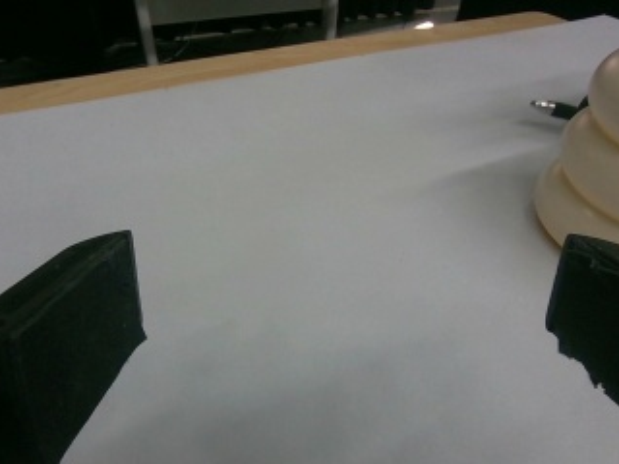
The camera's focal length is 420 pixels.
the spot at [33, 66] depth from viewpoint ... 1.609m.
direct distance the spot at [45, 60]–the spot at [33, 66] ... 0.077m.
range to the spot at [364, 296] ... 0.208m.
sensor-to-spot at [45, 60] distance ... 1.574m.
